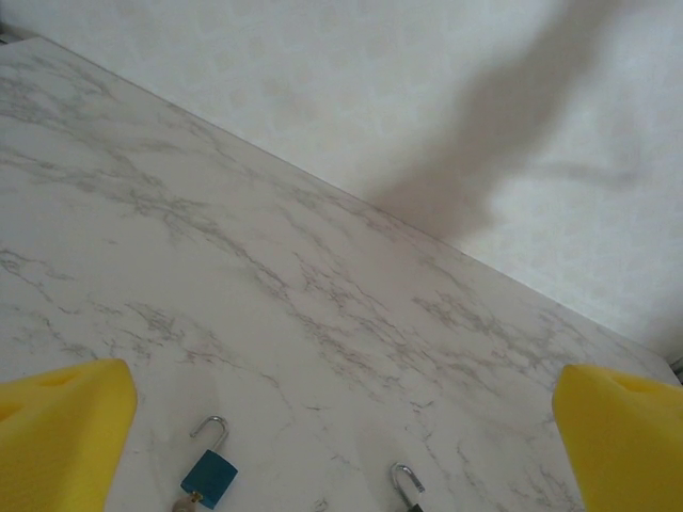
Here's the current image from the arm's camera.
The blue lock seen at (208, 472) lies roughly 206 millimetres from the fingertips.
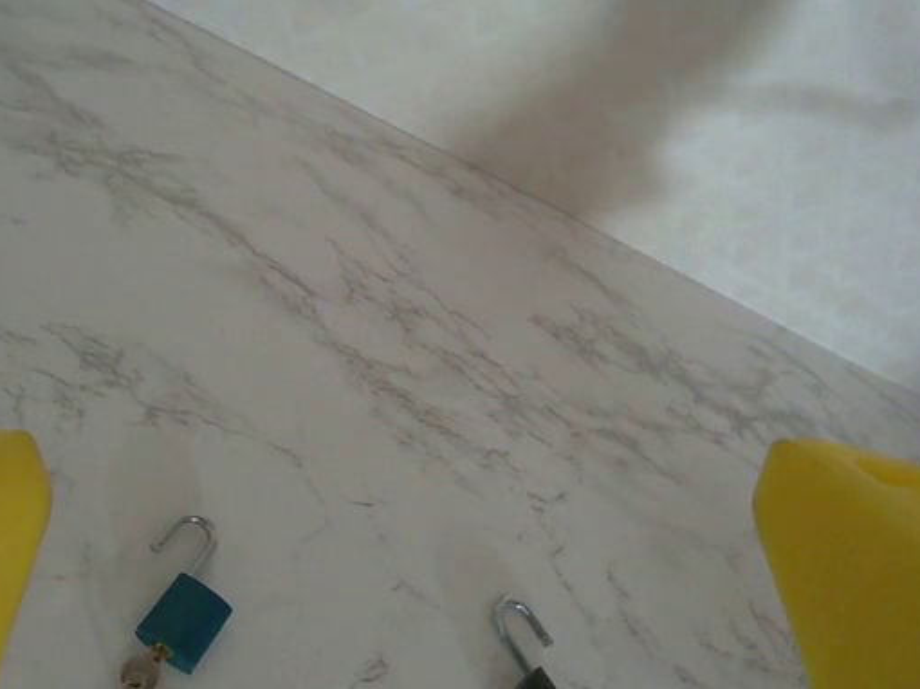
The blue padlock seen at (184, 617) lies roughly 199 millimetres from the fingertips.
